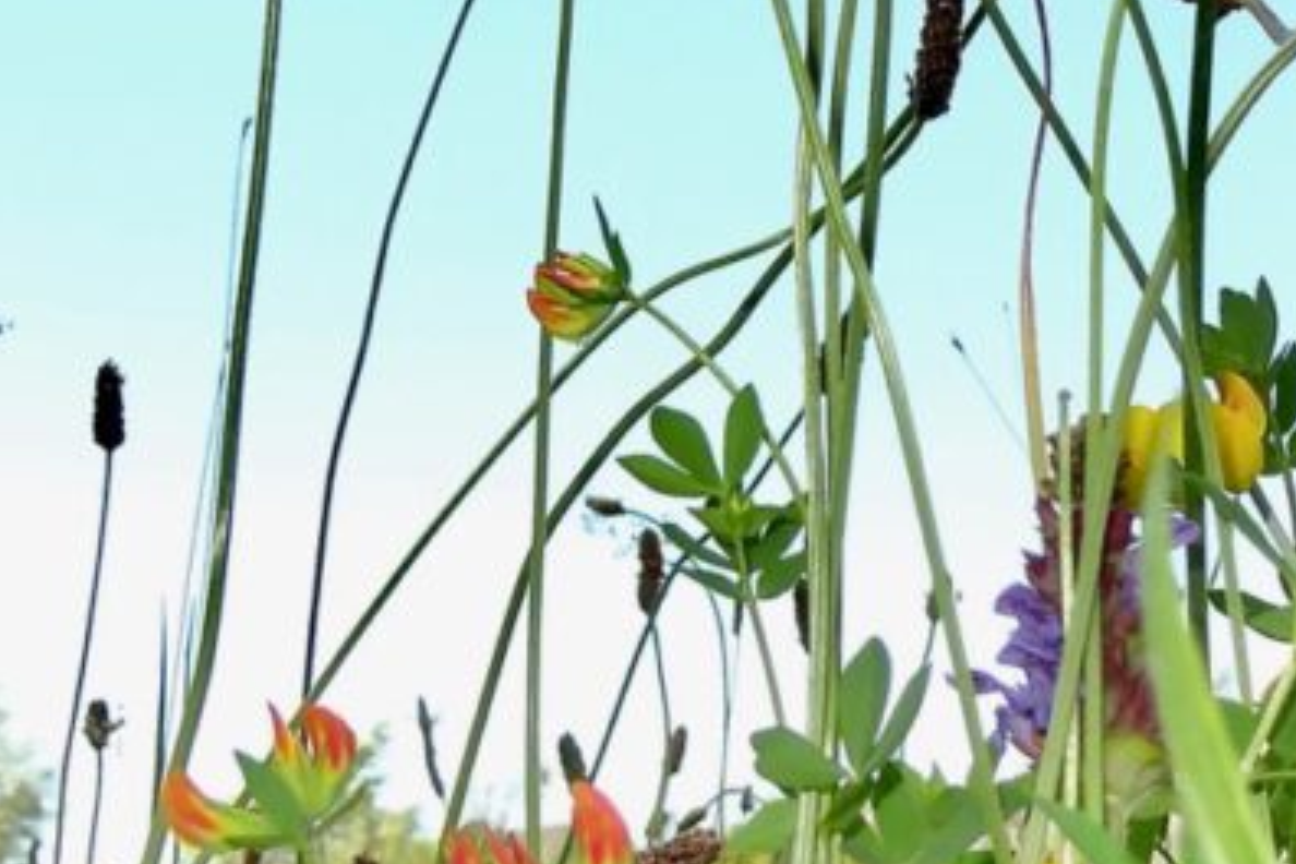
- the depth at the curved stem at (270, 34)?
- Estimated at 47.9 cm.
